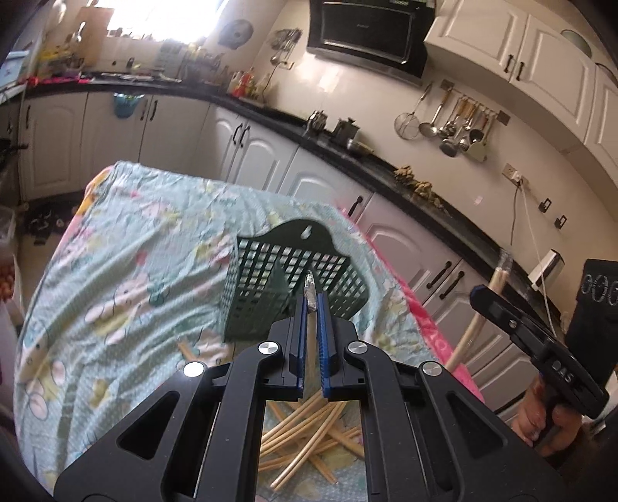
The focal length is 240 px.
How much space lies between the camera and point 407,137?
45.67 inches

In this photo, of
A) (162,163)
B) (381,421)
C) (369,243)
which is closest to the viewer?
(381,421)

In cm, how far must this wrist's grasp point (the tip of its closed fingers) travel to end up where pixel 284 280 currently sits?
14.8

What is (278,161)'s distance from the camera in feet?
3.405

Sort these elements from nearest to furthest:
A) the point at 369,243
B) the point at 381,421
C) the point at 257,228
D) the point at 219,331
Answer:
1. the point at 381,421
2. the point at 219,331
3. the point at 257,228
4. the point at 369,243

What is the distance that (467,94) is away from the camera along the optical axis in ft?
2.925

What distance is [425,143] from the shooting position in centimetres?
112.2

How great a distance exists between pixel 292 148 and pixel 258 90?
1054mm

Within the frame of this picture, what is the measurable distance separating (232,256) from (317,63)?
174.5 cm

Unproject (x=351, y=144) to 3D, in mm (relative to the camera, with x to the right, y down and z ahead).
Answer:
(213, -504, 1094)

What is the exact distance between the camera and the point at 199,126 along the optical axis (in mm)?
1302

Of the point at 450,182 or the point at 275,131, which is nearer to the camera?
the point at 275,131

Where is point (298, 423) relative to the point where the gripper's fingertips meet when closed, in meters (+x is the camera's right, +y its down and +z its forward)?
(-0.011, 0.167, 0.085)

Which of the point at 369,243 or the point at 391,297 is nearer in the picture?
the point at 391,297

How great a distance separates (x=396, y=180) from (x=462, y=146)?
1.442ft

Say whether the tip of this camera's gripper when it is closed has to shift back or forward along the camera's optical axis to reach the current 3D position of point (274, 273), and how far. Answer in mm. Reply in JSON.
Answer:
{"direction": "forward", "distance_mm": 172}

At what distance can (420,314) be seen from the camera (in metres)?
0.529

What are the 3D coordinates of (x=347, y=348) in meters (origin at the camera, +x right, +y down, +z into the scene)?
(0.013, 0.034, 0.074)

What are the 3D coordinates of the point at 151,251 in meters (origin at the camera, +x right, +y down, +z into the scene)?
(-0.258, 0.009, 0.329)

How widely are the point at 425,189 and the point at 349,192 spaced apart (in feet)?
1.472

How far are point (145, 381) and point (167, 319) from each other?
9.2 centimetres

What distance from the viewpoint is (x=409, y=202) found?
2.392 ft

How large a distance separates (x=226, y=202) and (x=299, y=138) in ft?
1.772

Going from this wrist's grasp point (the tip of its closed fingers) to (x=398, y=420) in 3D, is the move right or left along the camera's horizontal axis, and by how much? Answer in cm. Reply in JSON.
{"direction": "right", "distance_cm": 2.2}

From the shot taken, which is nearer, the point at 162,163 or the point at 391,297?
the point at 391,297

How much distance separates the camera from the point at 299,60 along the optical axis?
1443 mm

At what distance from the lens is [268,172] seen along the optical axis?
1090 mm
